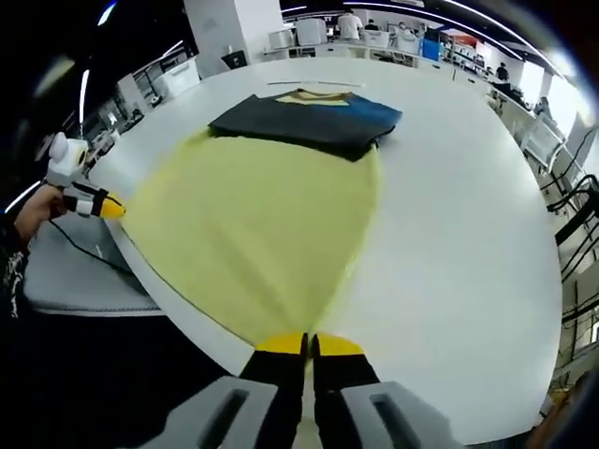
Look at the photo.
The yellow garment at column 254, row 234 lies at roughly 0.160 m from the camera.
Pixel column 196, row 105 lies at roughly 0.490 m from the camera.
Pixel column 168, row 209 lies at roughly 0.197 m from the camera.
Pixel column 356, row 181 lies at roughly 0.186 m from the camera.
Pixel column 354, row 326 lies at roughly 0.124 m from the camera.
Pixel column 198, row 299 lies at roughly 0.140 m from the camera.
